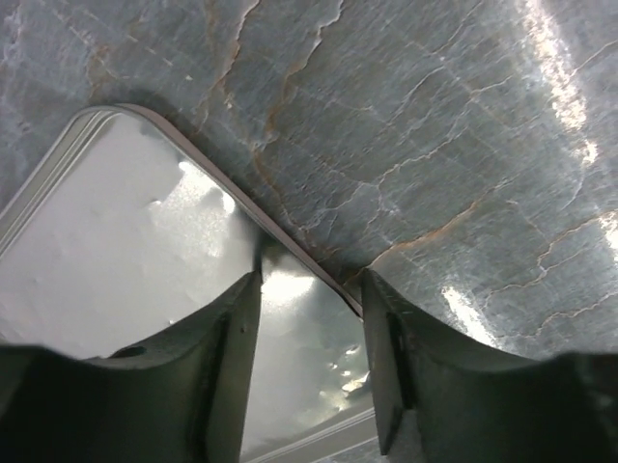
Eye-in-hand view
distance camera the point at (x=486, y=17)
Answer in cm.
10.2 cm or so.

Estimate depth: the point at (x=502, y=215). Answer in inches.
Roughly 5.2 in.

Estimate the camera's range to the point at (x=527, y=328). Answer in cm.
The depth is 15.6 cm.

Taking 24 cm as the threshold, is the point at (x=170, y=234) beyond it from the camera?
no

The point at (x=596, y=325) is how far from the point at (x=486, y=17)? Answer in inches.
Best guess: 5.0 in.

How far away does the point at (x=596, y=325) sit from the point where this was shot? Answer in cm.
Maybe 15.1 cm.

